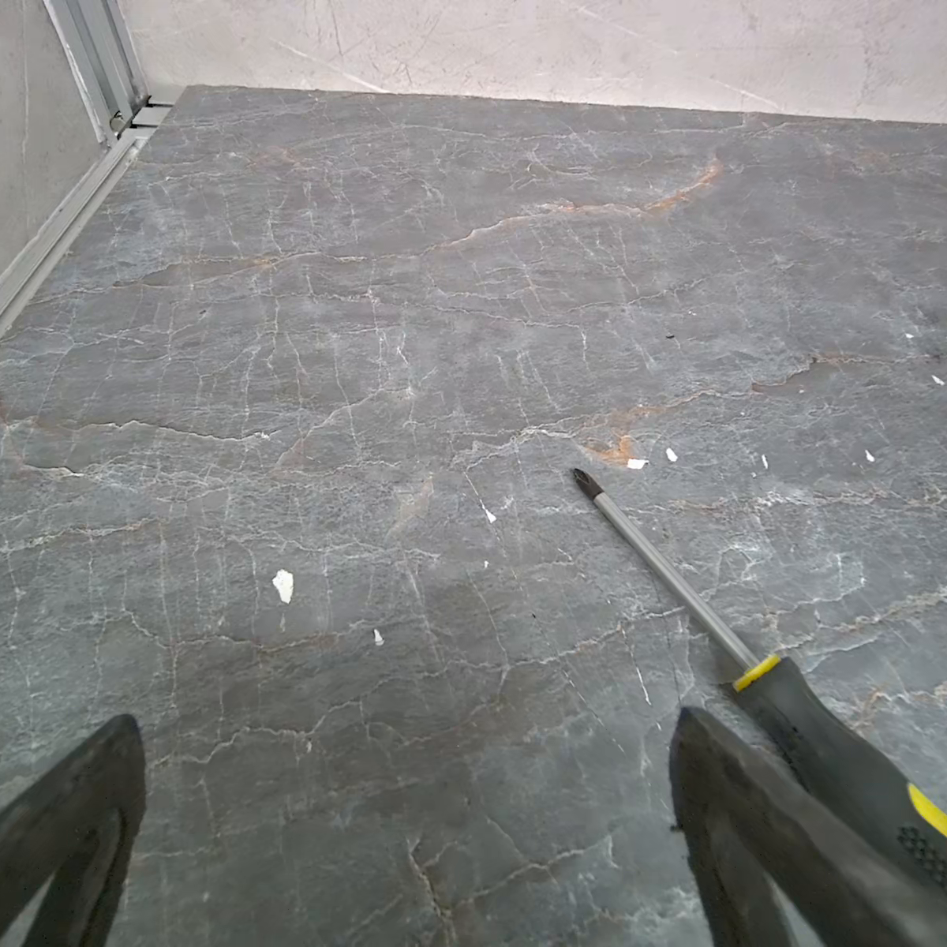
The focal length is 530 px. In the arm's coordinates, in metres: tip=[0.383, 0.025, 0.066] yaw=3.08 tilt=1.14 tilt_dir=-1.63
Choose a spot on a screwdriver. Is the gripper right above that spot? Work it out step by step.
Screwdriver: pixel (843, 767)
Going straight down, the gripper lands at: (404, 804)
Error right in the picture ≈ 0.106 m
Error up in the picture ≈ 0.005 m
Picture right, in the arm's axes = (cos(yaw), sin(yaw)) = (cos(3.08), sin(3.08)) = (-0.998, 0.062)
Picture up, in the arm's axes = (-sin(yaw), cos(yaw)) = (-0.062, -0.998)
Move = error right * picture right + error up * picture up = 0.106 * (-0.998, 0.062) + 0.005 * (-0.062, -0.998) = (-0.106, 0.002) m
Goal = tip + move = (0.383, 0.025) + (-0.106, 0.002) = (0.277, 0.027) m
Length of the move = sqrt((-0.106)^2 + 0.002^2) = 0.106 m
Lined up (within 0.02 m)? 0.106 >= 0.02, so no
